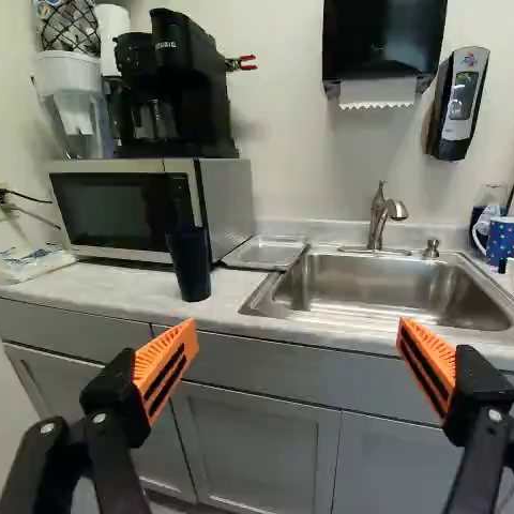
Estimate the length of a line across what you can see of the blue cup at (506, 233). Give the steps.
Real size ≈ 12.7 cm
Edges: (502, 258), (509, 216)
Size in the image = √((509 - 502)² + (258 - 216)²) = 43 px
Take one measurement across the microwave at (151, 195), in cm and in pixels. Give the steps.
Real size ≈ 29.2 cm
Edges: (151, 159), (151, 261)
Size in the image = 261 - 159 = 102 px
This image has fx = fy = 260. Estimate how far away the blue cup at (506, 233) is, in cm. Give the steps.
Distance from the camera = focal length × real size / size in the image = 260 × 12.7 / 43 = 76.8 cm
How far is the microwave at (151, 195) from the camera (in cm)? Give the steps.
Distance from the camera = focal length × real size / size in the image = 260 × 29.2 / 102 = 74.4 cm
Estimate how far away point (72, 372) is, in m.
0.740
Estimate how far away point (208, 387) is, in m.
0.623
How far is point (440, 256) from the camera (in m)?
0.899
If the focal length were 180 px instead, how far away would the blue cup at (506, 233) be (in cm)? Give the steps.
Distance from the camera = focal length × real size / size in the image = 180 × 12.7 / 43 = 53.2 cm
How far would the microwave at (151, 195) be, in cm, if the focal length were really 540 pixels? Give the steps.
Distance from the camera = focal length × real size / size in the image = 540 × 29.2 / 102 = 154.6 cm
